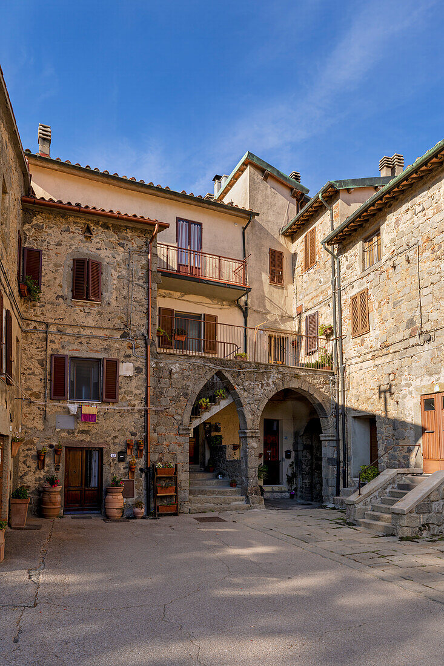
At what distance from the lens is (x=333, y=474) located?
617 inches

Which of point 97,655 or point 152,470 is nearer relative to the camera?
point 97,655

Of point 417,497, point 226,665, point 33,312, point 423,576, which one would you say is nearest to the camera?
point 226,665

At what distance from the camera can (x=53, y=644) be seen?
489 cm

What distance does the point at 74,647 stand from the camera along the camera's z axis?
15.9 feet

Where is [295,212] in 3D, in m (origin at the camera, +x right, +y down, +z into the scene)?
(2.87, -4.72, 20.28)

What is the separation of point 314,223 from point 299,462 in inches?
337

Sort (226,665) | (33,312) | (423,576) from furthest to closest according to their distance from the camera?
1. (33,312)
2. (423,576)
3. (226,665)

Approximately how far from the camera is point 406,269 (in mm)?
13367

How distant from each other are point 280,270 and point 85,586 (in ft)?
46.5

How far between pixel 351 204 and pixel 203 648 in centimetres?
1469

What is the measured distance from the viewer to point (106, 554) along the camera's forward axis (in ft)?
28.1

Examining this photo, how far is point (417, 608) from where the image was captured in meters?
6.29

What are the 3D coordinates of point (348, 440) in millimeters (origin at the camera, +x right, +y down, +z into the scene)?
(3814, 3239, 15578)

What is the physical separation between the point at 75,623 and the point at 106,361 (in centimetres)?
801

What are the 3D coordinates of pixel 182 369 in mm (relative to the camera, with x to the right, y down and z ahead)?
(-1087, 980, 14055)

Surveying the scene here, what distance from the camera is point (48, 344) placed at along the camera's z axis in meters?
12.5

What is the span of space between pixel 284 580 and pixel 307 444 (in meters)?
11.3

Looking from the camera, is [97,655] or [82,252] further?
[82,252]

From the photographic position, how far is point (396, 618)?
592 cm

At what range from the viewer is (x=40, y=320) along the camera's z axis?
41.0 feet

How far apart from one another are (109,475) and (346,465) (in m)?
7.07

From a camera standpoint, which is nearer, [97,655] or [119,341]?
[97,655]
